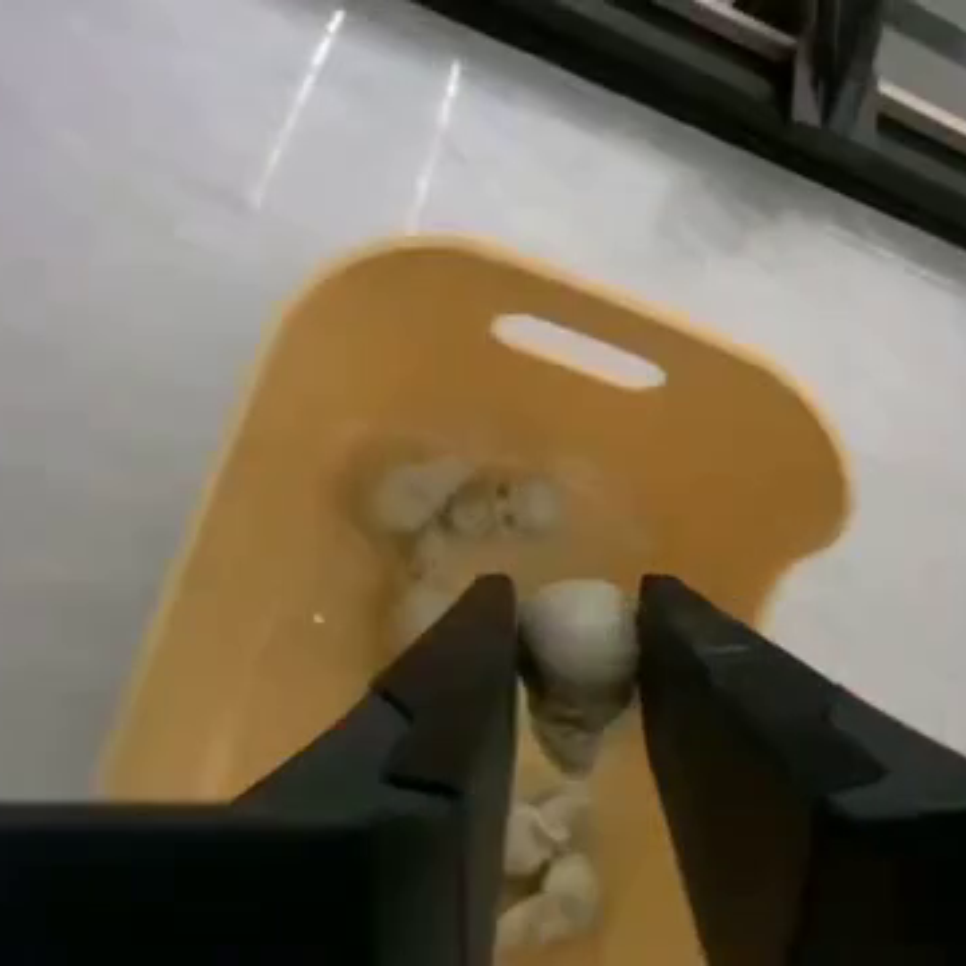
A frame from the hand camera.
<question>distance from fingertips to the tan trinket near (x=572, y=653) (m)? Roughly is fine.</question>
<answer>0.01</answer>
